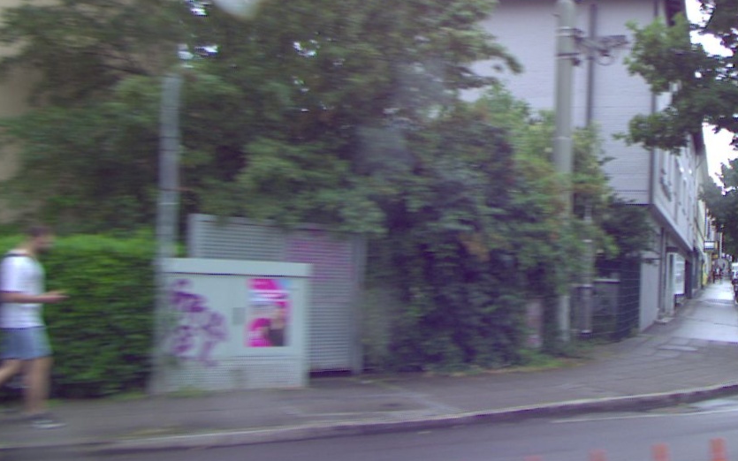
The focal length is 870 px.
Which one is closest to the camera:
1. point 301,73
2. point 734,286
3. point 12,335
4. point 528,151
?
point 12,335

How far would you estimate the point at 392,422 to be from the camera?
9.29 m

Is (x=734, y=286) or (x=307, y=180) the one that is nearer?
(x=307, y=180)

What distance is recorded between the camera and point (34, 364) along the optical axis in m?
9.07

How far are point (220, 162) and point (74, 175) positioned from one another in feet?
8.39

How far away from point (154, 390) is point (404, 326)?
3963 millimetres

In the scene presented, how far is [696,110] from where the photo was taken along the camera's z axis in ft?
63.8

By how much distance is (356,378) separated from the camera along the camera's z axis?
11979 millimetres

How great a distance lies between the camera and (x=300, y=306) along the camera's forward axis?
452 inches

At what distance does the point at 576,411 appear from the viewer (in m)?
10.1

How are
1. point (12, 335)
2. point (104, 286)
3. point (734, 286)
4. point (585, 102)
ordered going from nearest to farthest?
1. point (12, 335)
2. point (104, 286)
3. point (585, 102)
4. point (734, 286)

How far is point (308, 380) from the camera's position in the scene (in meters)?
11.5

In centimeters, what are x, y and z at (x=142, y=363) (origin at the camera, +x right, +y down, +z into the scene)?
(-259, 151, 1062)

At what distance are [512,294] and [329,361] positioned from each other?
3.09 meters

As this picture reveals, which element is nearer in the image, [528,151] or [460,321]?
[460,321]

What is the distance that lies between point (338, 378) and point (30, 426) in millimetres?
4261

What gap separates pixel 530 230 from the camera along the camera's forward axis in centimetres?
1437

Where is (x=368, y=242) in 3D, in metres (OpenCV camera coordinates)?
(0.02, 0.18, 13.14)

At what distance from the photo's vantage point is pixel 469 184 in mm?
12796

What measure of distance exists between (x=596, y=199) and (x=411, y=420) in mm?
9342

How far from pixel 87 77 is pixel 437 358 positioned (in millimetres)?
6659

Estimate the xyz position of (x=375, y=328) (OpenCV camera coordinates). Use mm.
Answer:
(123, 1368, 12711)

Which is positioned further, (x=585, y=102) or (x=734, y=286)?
(x=734, y=286)
